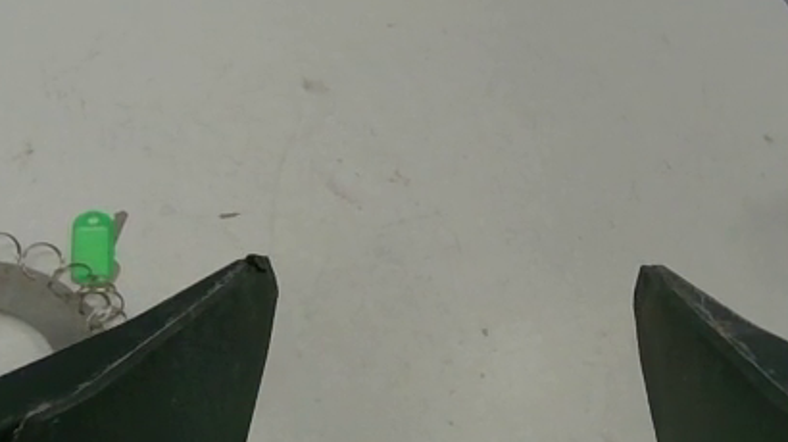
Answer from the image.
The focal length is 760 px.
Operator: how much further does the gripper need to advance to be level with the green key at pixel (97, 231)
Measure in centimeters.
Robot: 17.9 centimeters in the pointing direction.
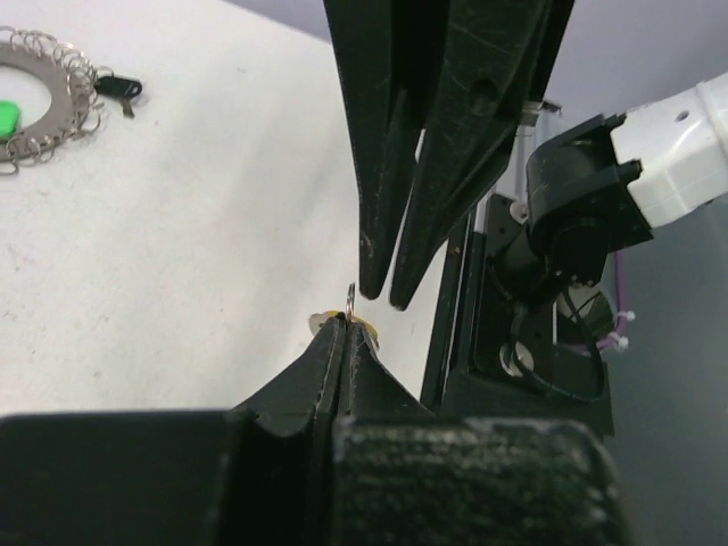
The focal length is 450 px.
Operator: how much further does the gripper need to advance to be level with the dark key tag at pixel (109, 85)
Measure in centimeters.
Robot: 29.2 centimeters in the pointing direction.
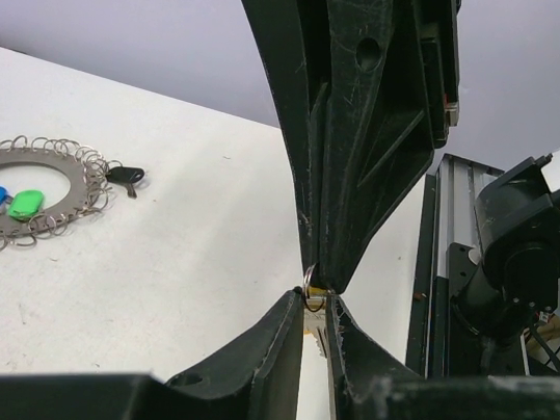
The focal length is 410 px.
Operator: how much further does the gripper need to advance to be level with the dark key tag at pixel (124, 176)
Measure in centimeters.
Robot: 25.1 centimeters in the pointing direction.
